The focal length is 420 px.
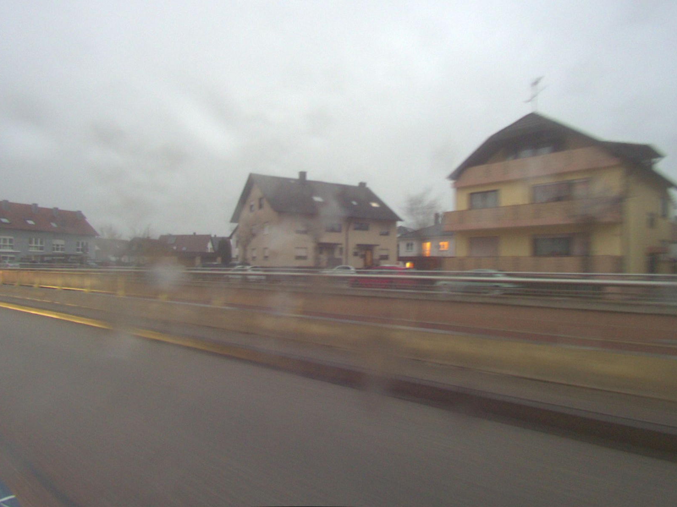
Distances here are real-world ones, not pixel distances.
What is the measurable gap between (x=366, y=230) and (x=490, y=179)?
75.9 ft

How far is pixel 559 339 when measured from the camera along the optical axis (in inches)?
475

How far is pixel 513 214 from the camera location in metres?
24.1

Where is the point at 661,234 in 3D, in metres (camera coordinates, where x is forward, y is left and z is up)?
(27.79, -19.95, 1.16)

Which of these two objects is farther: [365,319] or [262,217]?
[262,217]

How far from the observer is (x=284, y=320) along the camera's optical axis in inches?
713

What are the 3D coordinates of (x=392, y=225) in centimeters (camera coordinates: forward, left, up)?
(5024, -629, 319)

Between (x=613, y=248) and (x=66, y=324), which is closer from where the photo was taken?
(x=66, y=324)

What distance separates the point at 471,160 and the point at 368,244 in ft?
73.8

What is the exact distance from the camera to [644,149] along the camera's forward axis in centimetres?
2571

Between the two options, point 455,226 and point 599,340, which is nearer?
point 599,340

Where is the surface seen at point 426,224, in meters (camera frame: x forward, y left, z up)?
(17.80, -3.61, 1.14)

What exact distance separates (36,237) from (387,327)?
2747 inches

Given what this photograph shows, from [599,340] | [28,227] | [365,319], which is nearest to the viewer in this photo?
[599,340]

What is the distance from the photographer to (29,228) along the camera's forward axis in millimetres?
62915

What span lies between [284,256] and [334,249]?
605cm

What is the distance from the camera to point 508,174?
2533 cm

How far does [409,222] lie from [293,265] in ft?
86.2

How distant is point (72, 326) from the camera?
9134 millimetres

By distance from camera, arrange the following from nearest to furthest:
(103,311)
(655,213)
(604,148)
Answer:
(103,311) → (604,148) → (655,213)

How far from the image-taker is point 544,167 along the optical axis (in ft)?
78.7

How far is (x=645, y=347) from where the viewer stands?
1099cm

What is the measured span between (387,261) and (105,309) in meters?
41.2
